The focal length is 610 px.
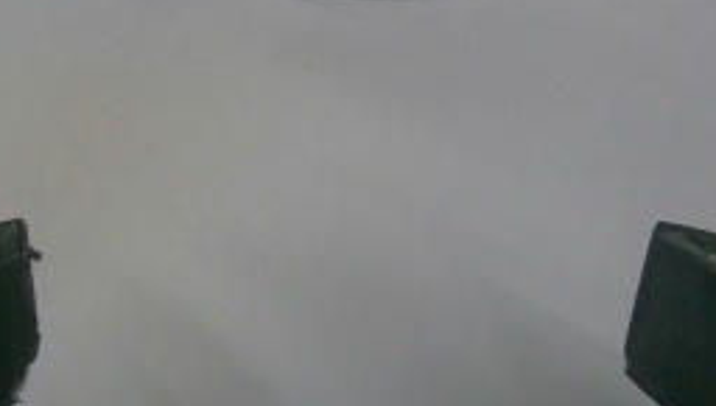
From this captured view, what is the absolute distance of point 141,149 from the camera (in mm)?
218

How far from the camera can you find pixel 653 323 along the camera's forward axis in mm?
88

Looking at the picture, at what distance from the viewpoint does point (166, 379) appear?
6.24 inches

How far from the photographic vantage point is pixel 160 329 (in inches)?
6.63

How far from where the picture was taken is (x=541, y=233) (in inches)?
7.48

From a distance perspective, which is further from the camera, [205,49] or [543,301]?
[205,49]

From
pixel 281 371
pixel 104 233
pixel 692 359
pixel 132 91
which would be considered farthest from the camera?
pixel 132 91

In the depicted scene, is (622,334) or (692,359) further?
(622,334)

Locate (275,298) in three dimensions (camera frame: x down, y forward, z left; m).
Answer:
(0.028, 0.176, 0.024)

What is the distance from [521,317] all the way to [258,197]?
89 millimetres

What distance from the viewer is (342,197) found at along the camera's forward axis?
20.1cm

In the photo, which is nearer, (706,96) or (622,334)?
(622,334)

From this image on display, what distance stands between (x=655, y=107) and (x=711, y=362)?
165 millimetres

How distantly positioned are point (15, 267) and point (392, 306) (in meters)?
0.115

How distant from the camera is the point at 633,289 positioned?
177 millimetres

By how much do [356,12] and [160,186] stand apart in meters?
0.123

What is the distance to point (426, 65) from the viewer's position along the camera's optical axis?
0.246 meters

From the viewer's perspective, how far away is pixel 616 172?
0.206 meters

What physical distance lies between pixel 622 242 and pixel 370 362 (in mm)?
82

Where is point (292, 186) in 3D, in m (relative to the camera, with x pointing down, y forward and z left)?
(-0.006, 0.205, 0.023)

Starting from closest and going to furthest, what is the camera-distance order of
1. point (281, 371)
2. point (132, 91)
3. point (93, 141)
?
1. point (281, 371)
2. point (93, 141)
3. point (132, 91)

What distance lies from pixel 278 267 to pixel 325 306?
0.020 m

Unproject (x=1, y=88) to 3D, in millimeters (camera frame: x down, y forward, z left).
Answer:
(-51, 247, 156)
